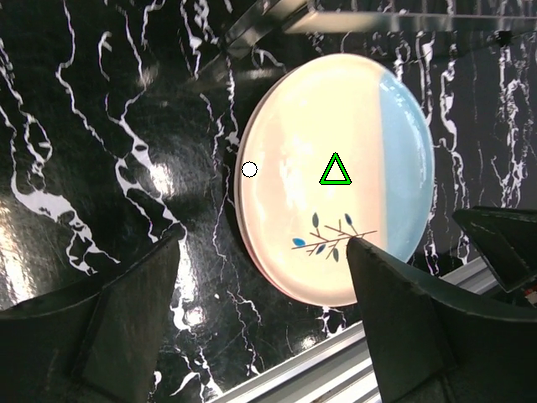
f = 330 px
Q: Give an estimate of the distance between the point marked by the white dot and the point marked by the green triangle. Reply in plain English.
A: A straight line from the point marked by the white dot to the point marked by the green triangle would be 8.2 centimetres long.
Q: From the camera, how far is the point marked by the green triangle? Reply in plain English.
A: The depth of the point marked by the green triangle is 27.4 centimetres.
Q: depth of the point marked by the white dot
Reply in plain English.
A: In camera coordinates, the point marked by the white dot has a depth of 23.1 centimetres.
